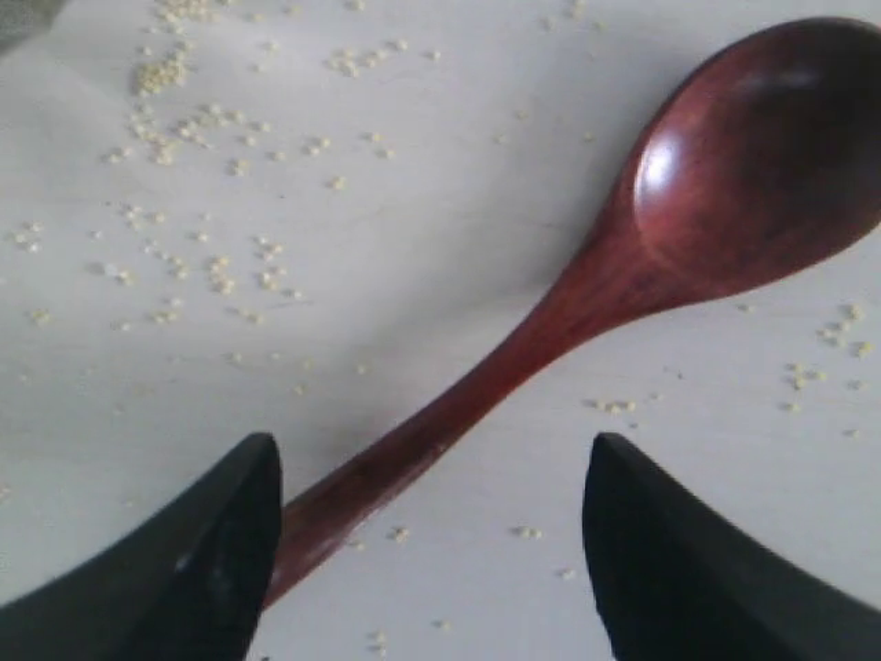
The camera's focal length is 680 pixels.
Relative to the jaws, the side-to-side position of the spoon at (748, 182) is 2.2 inches right.
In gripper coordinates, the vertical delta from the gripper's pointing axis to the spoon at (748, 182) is 1.9 inches up.
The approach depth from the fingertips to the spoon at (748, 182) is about 0.8 inches.
